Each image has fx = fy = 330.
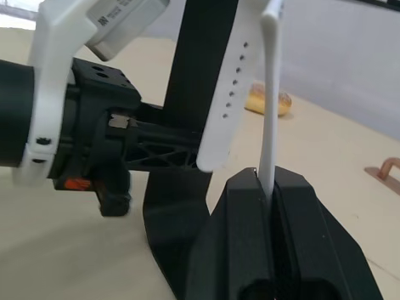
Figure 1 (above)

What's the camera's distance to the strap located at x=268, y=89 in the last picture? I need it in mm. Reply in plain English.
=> Measured from the camera, the strap located at x=268, y=89 in the last picture is 73 mm away.
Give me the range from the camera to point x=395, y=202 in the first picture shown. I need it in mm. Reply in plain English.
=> The scene depth at point x=395, y=202 in the first picture shown is 378 mm.
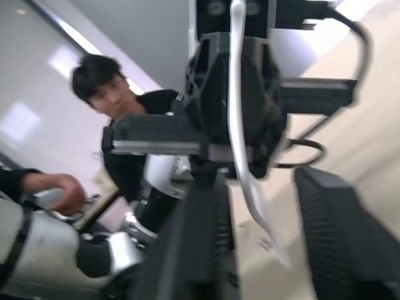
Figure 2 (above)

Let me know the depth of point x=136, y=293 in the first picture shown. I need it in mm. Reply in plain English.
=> The camera sees point x=136, y=293 in the first picture shown at a depth of 196 mm.
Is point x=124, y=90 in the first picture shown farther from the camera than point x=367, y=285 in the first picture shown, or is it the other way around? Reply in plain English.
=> Between point x=124, y=90 in the first picture shown and point x=367, y=285 in the first picture shown, the more distant from the lens is point x=124, y=90 in the first picture shown.
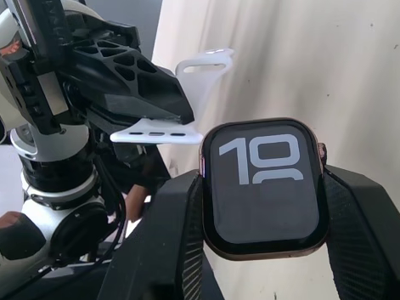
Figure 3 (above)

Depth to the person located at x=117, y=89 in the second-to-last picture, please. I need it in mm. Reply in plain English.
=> The scene depth at the person located at x=117, y=89 in the second-to-last picture is 1110 mm.
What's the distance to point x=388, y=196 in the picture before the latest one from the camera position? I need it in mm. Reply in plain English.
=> The depth of point x=388, y=196 in the picture before the latest one is 262 mm.
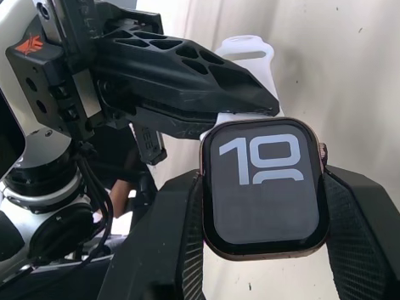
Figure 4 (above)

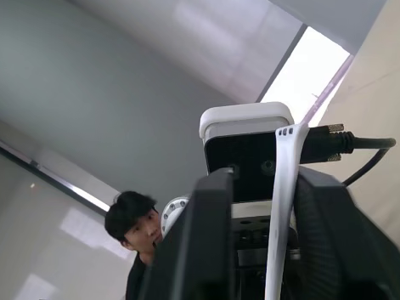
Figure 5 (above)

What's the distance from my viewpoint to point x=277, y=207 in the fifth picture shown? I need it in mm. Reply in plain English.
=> The distance from the camera to point x=277, y=207 in the fifth picture shown is 90 mm.
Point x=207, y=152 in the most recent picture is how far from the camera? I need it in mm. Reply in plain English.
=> By my estimate, point x=207, y=152 in the most recent picture is 163 mm from the camera.
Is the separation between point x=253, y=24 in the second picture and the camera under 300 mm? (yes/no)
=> Yes.
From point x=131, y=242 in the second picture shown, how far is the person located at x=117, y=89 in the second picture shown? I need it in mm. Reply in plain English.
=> The Euclidean distance from point x=131, y=242 in the second picture shown to the person located at x=117, y=89 in the second picture shown measures 842 mm.
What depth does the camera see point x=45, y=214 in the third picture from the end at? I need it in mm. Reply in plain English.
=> Point x=45, y=214 in the third picture from the end lies at roughly 344 mm from the camera.
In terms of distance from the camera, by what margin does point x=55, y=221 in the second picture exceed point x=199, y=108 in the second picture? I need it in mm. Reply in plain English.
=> The difference in camera distance, point x=55, y=221 in the second picture minus point x=199, y=108 in the second picture, is 214 mm.
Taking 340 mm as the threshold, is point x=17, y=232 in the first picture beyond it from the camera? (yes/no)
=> No.
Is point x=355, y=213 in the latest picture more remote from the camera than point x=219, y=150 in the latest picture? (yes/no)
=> No.
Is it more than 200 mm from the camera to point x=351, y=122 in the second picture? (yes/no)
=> Yes.
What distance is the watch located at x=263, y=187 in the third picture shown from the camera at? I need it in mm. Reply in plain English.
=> The estimated depth of the watch located at x=263, y=187 in the third picture shown from the camera is 91 mm.
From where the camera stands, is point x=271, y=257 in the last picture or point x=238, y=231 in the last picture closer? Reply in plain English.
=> Between point x=271, y=257 in the last picture and point x=238, y=231 in the last picture, the one that comes first in depth is point x=271, y=257 in the last picture.
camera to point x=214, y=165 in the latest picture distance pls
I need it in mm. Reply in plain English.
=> The depth of point x=214, y=165 in the latest picture is 165 mm.
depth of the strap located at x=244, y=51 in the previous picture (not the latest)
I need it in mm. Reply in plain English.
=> The camera's distance to the strap located at x=244, y=51 in the previous picture (not the latest) comes out to 142 mm.
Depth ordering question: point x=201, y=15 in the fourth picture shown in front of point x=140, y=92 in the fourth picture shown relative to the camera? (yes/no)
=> No.
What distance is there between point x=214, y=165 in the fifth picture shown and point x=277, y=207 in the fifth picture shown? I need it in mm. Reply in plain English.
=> The 3D distance between point x=214, y=165 in the fifth picture shown and point x=277, y=207 in the fifth picture shown comes to 77 mm.
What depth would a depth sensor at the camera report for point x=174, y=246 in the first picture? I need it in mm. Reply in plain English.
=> The camera is separated from point x=174, y=246 in the first picture by 227 mm.
